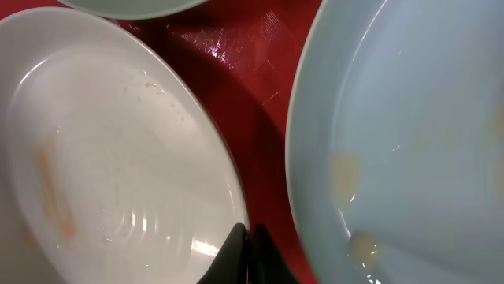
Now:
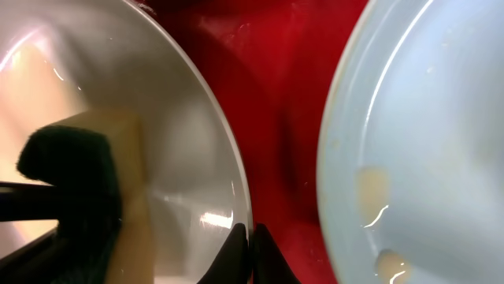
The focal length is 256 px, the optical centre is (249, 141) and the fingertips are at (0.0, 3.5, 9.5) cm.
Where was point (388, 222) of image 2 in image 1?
[360, 203]
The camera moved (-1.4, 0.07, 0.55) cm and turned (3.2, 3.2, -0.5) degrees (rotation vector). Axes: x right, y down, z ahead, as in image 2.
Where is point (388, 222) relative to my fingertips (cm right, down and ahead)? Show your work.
Match in image 1: (360, 203)
Lens distortion: small
Corrected for the turn = (360, 203) rotated by (-3.2, -3.2, 0.5) degrees = (344, 218)
Parallax in x = 344 - 388 = -44 px
Pixels from centre = 344 - 249 = 95 px
Depth = (focal length × move right - pixels from centre × move ahead) / parallax = (256 × (-1.4) - 95 × 0.55) / (-44) = (-358.4 - 52.25) / (-44) = -410.65 / (-44) = 9.3 cm
Right of the camera = (x - centre x) × depth / focal length = (388 - 249) × 9.3 / 256 = 5.0 cm
Down from the camera = (y - centre y) × depth / focal length = (222 - 141) × 9.3 / 256 = 2.9 cm
Offset = (right, down, depth) - fingertips = (5.0, 2.9, 9.3) - (0.0, 3.5, 9.5) = (5.0, -0.6, -0.2) cm
Would closing now pinch that exact spot? no
